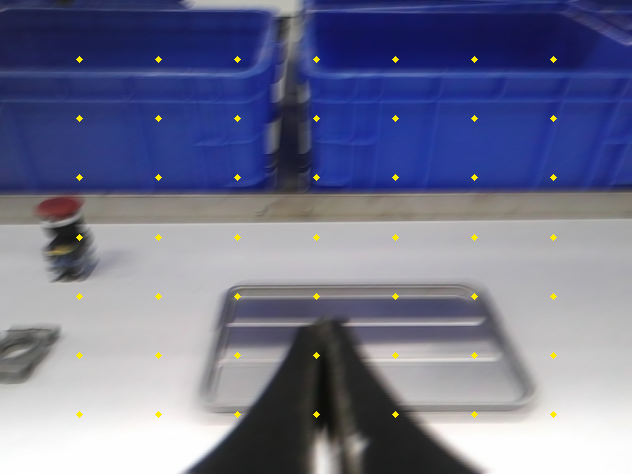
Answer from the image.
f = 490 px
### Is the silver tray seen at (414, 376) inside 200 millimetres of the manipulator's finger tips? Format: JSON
{"value": false}

